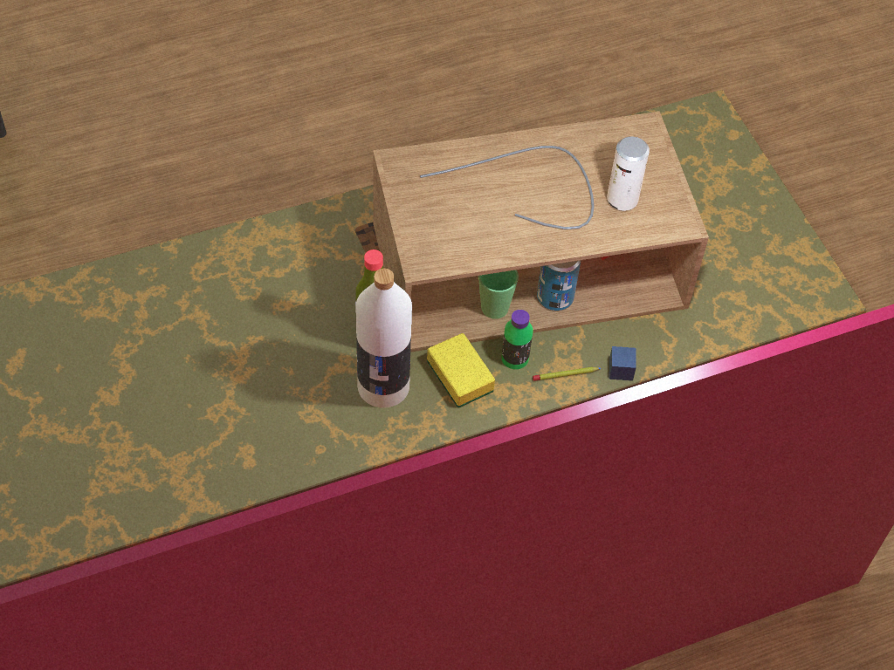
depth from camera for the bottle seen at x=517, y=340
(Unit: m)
Somewhere near 2.56 m.
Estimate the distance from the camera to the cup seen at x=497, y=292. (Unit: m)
2.59 m.
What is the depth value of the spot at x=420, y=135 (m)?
The spot at x=420, y=135 sits about 3.73 m away.
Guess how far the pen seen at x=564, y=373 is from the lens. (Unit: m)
About 2.62 m from the camera.
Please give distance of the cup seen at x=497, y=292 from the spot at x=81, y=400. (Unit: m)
0.72 m
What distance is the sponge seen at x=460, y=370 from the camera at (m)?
Around 2.58 m.
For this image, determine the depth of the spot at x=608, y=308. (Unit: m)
Maybe 2.70 m.
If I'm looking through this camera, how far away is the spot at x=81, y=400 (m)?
Roughly 2.56 m from the viewpoint.
